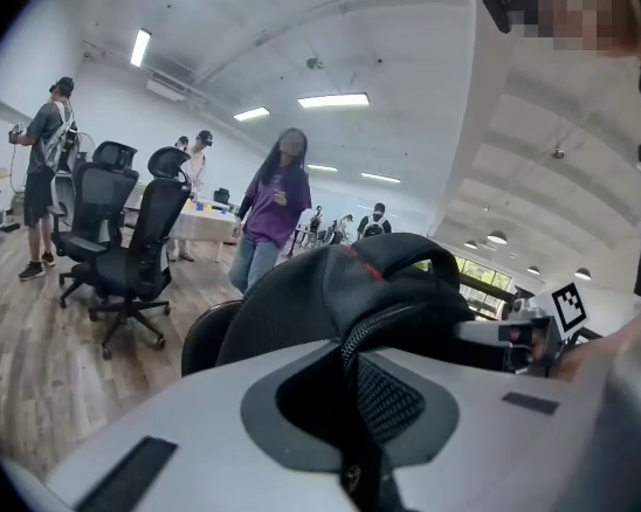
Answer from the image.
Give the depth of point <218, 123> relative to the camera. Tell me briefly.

383 centimetres or so.

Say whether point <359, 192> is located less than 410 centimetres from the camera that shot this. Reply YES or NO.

NO.

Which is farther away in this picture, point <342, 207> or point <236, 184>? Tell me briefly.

Looks like point <342, 207>.

